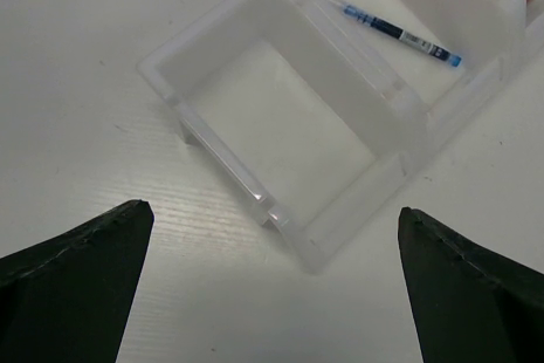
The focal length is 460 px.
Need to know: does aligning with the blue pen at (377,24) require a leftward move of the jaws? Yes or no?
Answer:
no
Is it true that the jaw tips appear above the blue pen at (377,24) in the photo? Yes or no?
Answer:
No.
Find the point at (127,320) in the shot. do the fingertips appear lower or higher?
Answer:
Higher.
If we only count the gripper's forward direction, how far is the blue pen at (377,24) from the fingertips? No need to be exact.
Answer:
Approximately 27 cm.
